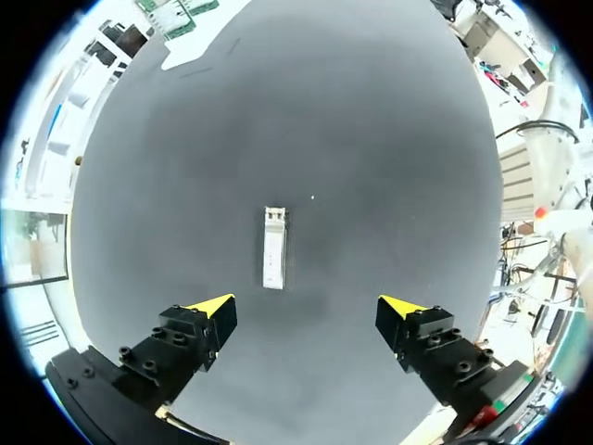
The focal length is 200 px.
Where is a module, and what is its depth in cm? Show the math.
Position in the image: (273, 247)
Edges: (273, 288), (276, 207)
Apparent size = sqrt((276 - 273)^2 + (288 - 207)^2) = 81 px
Actual size: about 5.6 cm
Depth = focal length * actual size / apparent size = 200 * 5.6 / 81 = 13.8 cm
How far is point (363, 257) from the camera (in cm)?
12.7
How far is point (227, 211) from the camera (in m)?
0.135
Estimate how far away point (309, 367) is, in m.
0.124
